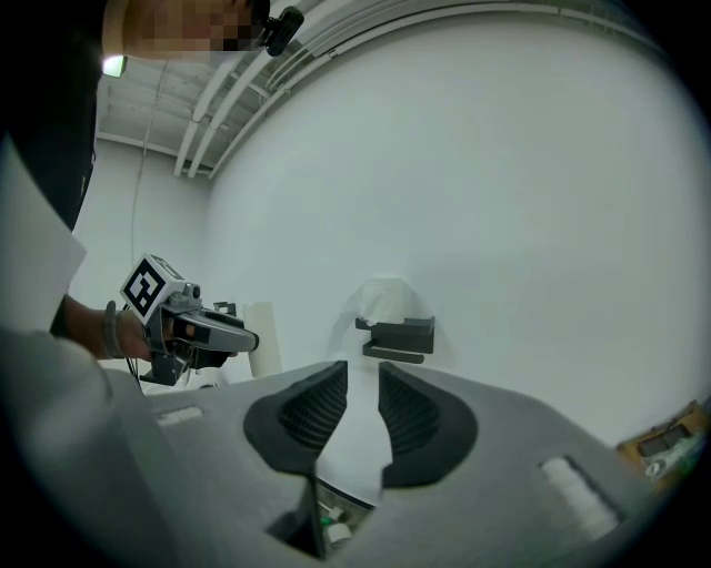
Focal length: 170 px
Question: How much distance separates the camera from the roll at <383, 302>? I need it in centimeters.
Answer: 35.2 centimeters.

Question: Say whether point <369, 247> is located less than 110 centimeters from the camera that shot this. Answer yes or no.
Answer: Yes.

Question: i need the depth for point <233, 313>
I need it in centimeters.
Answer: 94.1 centimeters.

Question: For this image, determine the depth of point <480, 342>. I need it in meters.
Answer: 0.318 meters.

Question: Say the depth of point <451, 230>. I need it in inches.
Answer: 14.0 inches.

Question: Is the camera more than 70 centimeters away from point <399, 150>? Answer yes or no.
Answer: No.

